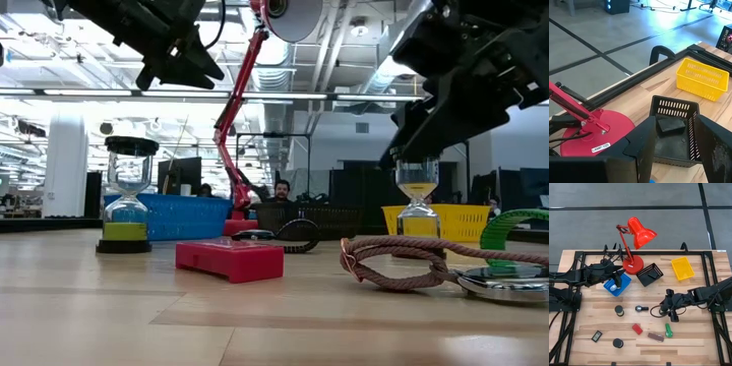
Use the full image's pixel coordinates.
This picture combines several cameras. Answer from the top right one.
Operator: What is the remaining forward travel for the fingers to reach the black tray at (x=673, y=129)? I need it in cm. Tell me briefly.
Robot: To be level with the black tray at (x=673, y=129), the gripper must still advance 23.1 centimetres.
